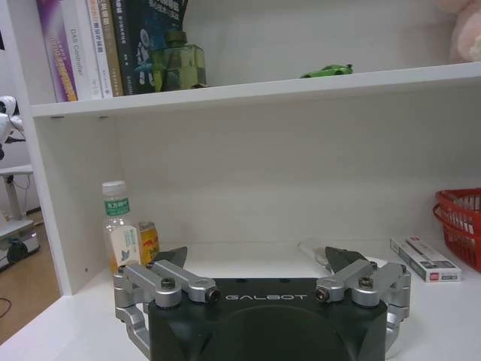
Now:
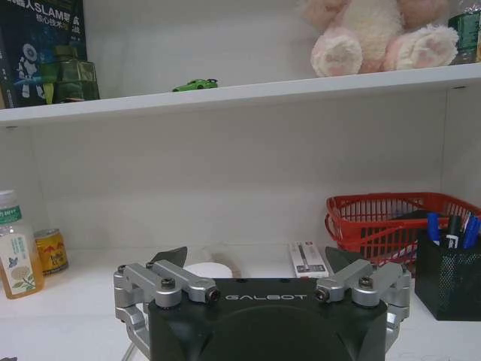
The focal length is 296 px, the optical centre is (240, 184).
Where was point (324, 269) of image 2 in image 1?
[453, 265]
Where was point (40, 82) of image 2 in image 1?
[151, 69]
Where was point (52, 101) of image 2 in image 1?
[162, 88]
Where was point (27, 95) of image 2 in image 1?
[143, 81]
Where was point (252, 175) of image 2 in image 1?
[352, 168]
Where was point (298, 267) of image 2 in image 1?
[423, 263]
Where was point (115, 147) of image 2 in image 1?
[206, 138]
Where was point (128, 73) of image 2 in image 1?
[225, 61]
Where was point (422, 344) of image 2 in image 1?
out of view
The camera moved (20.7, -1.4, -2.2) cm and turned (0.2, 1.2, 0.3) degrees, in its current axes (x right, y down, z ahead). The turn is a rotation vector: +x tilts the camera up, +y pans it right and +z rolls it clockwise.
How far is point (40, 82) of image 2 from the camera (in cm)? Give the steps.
In image 1: (151, 69)
Lens distortion: small
Corrected for the turn = (151, 69) rotated by (-0.2, -1.2, -0.3) degrees = (144, 70)
Shift in x = 144 - 40 = 104 px
Pixels from centre = 144 - 240 = -96 px
Depth = (focal length * move right - pixels from centre * move ahead) / shift = (296 * 20.7 - (-96) * (-2.2)) / 104 = (6127.2 - 211.2) / 104 = 5916 / 104 = 56.9 cm
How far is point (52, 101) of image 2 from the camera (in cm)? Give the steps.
In image 1: (162, 88)
Lens distortion: small
Corrected for the turn = (162, 88) rotated by (-0.2, -1.2, -0.3) degrees = (155, 89)
Shift in x = 155 - 52 = 103 px
Pixels from centre = 155 - 240 = -85 px
Depth = (focal length * move right - pixels from centre * move ahead) / shift = (296 * 20.7 - (-85) * (-2.2)) / 103 = (6127.2 - 187) / 103 = 5940.2 / 103 = 57.7 cm
